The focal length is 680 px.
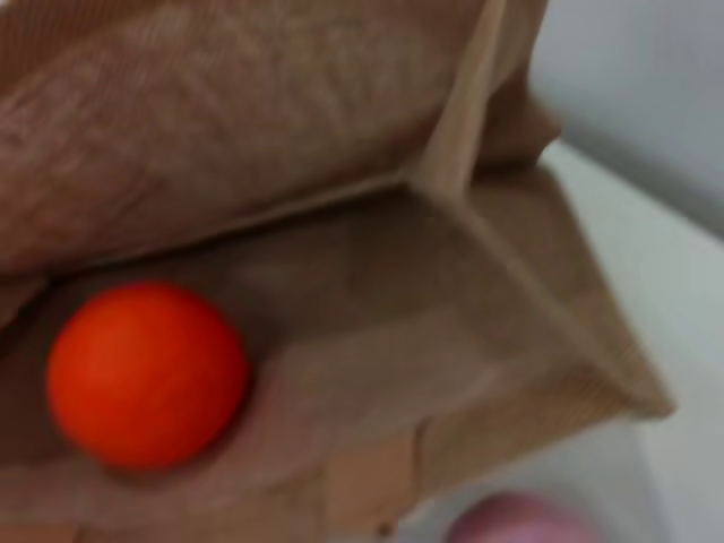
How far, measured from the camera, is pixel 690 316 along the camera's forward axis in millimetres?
342

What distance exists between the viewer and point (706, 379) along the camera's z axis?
0.32 m

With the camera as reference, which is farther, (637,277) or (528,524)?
(637,277)

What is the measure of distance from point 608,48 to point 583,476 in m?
0.25

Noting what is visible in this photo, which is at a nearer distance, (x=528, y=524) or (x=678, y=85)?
(x=528, y=524)

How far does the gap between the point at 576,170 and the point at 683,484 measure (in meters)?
0.20

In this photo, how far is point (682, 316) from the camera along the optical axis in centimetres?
34.3

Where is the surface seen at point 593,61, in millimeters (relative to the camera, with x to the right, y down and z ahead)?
(136, -128, 419)

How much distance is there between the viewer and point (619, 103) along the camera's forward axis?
0.42 m

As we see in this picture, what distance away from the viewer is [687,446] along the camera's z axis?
29.9 centimetres

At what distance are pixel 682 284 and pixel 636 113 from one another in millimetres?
115

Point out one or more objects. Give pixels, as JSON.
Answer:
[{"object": "bag", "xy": [373, 170]}]

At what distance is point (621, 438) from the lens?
304 millimetres

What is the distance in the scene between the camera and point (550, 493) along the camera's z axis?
0.955ft

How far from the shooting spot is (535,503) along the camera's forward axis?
0.28m

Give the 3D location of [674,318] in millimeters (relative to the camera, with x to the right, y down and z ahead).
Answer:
(151, 23, 342)
